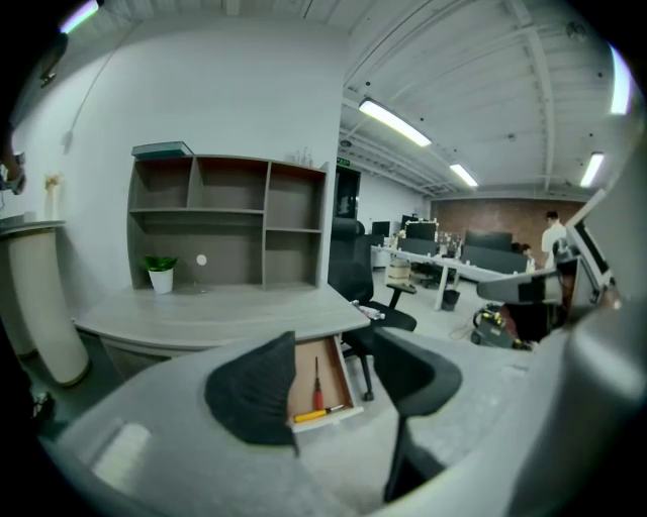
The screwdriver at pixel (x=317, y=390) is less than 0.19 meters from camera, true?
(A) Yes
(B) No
(B) No
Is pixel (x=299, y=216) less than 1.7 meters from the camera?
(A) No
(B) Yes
(B) Yes
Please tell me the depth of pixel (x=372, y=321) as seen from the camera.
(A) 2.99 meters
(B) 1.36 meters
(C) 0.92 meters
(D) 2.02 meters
(C) 0.92 meters
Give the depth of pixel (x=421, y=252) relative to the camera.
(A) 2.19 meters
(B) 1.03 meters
(A) 2.19 meters
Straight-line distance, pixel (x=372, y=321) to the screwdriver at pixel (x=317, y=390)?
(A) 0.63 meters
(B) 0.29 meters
(A) 0.63 meters
